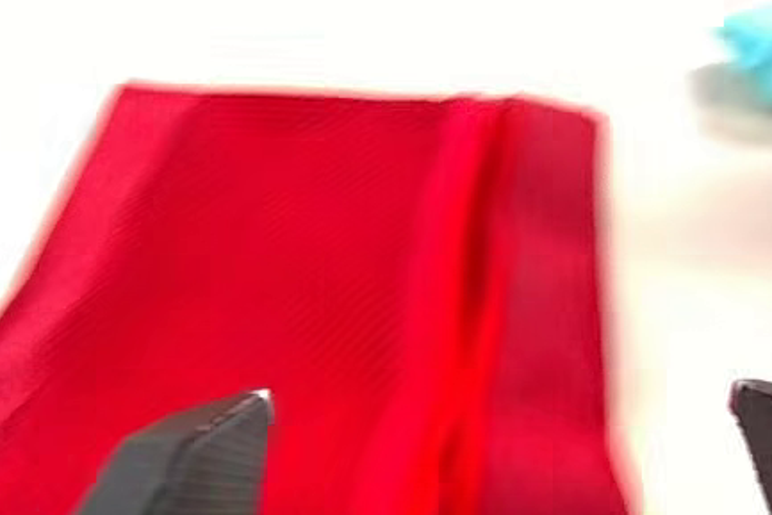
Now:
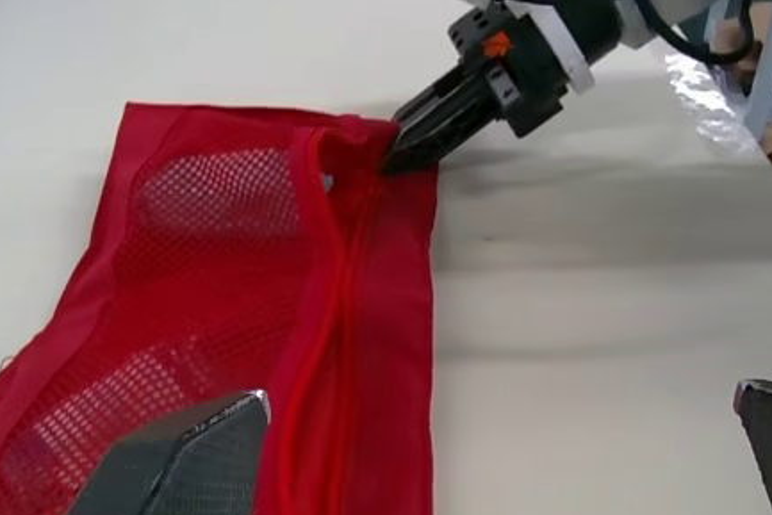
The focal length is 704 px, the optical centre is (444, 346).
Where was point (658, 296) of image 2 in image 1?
out of view
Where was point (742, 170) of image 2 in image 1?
out of view
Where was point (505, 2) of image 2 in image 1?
out of view
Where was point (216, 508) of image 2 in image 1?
on the gripper
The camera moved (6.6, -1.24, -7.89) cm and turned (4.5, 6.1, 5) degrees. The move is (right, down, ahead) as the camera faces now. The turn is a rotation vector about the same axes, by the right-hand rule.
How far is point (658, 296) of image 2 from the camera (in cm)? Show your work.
Match in image 1: out of view, so can't triangulate
Depth ≈ 30.2 cm
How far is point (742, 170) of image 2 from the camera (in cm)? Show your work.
Match in image 1: out of view, so can't triangulate
Depth ≈ 36.2 cm
